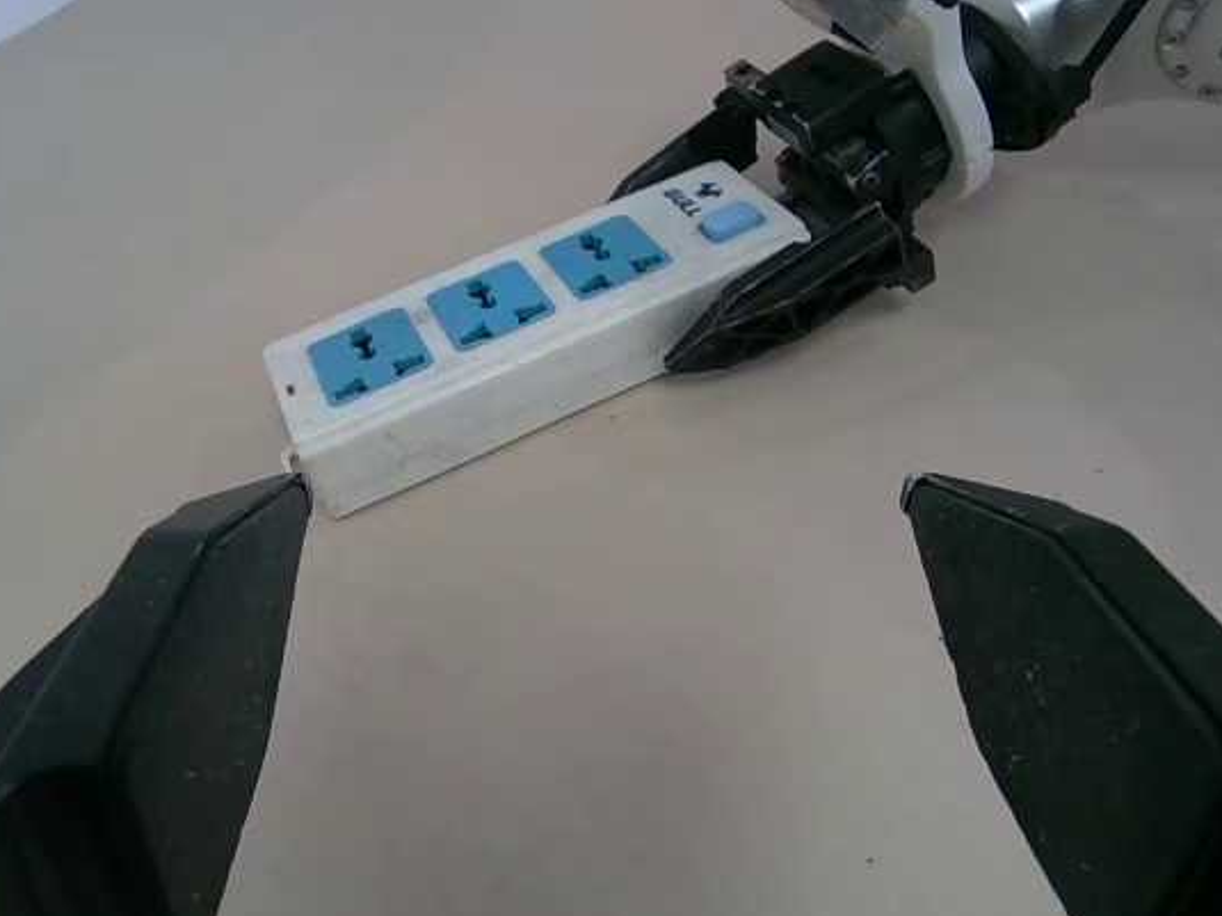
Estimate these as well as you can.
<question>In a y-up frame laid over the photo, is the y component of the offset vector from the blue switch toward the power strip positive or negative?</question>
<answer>negative</answer>
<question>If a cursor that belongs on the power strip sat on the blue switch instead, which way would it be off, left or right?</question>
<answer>right</answer>
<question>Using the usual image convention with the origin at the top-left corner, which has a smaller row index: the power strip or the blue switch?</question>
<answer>the blue switch</answer>
